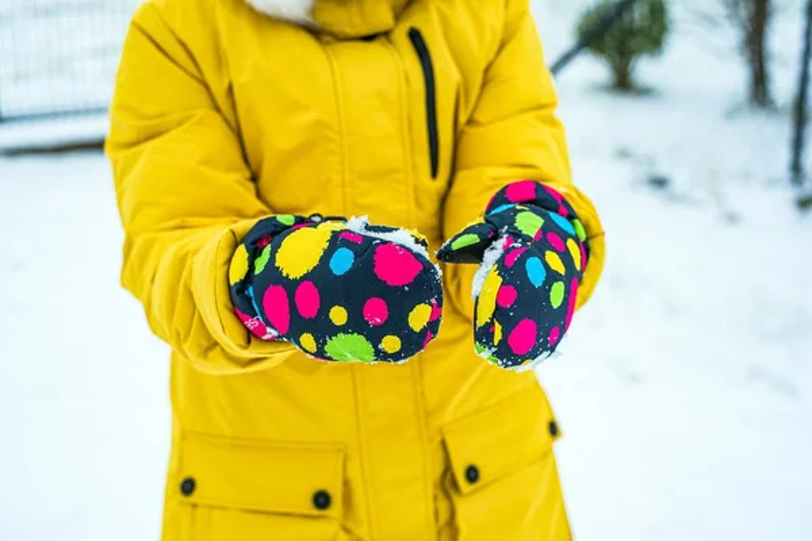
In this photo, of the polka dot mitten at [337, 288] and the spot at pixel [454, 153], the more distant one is the spot at pixel [454, 153].
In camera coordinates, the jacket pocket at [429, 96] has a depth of 4.3 feet.
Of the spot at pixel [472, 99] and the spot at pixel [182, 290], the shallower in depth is the spot at pixel [182, 290].
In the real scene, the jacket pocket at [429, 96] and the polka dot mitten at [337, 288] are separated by 1.2 feet, point to point.
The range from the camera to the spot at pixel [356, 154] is 4.3 feet.
